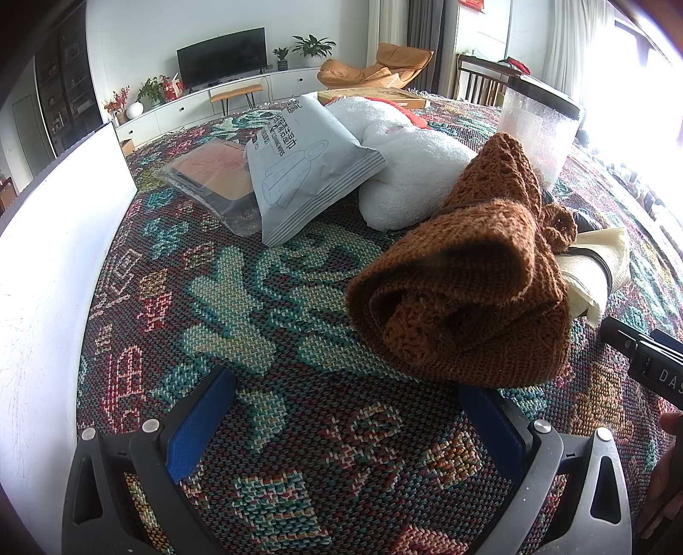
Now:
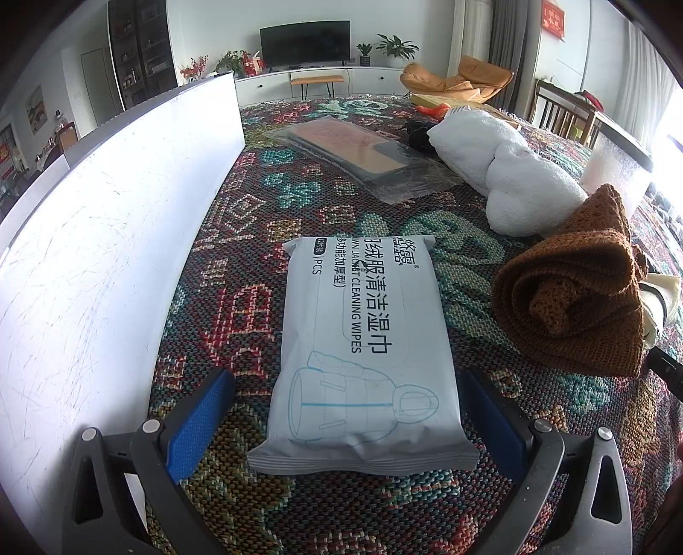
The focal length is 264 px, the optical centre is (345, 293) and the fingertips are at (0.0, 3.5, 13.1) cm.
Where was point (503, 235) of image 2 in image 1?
[384, 231]
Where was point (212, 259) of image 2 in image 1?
[101, 326]
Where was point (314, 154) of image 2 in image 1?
[186, 190]
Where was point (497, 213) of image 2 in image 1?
[369, 207]
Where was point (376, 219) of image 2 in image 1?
[233, 252]
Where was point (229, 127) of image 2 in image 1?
[112, 181]
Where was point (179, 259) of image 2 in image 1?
[77, 331]
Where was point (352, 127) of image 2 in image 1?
[231, 148]
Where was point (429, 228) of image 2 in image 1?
[289, 248]
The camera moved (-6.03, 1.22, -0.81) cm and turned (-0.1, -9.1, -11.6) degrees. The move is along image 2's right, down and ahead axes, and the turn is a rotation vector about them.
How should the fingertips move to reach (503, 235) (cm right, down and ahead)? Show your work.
In image 1: (384, 231)
Lens distortion: too large to triangulate
Estimated depth ~ 17.1 cm
Right of the camera ~ 12.1 cm
Down from the camera ~ -4.4 cm
From the fingertips = (right, down, depth) - fingertips = (12.1, -4.4, 17.1) - (0.0, 3.5, 13.1) = (12.1, -7.9, 4.0) cm
Would the fingertips close on that exact spot? no
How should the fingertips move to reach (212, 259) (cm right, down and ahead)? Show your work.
In image 1: (101, 326)
Lens distortion: too large to triangulate
Estimated depth ~ 15.4 cm
Right of the camera ~ -8.6 cm
Down from the camera ~ -2.2 cm
From the fingertips = (right, down, depth) - fingertips = (-8.6, -2.2, 15.4) - (0.0, 3.5, 13.1) = (-8.6, -5.7, 2.3) cm
Would the fingertips close on that exact spot? no
